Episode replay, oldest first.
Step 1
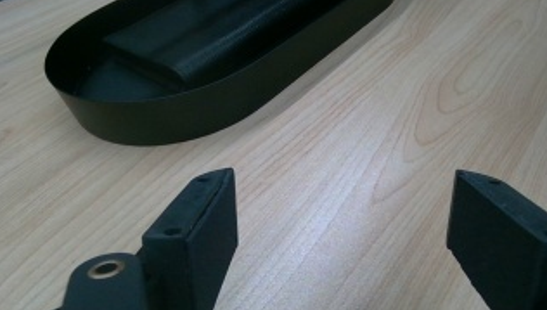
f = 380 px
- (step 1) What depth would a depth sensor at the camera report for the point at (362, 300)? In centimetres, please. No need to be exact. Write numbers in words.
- Fourteen centimetres
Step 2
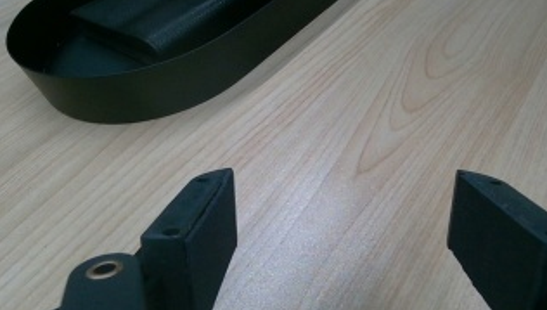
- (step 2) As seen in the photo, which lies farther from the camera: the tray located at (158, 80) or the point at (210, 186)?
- The tray located at (158, 80)
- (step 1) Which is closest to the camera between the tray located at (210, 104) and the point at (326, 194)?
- The point at (326, 194)
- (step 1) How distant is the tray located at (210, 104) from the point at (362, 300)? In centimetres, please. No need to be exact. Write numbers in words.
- Thirteen centimetres
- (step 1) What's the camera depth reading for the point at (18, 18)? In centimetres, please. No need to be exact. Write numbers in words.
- Thirty-nine centimetres
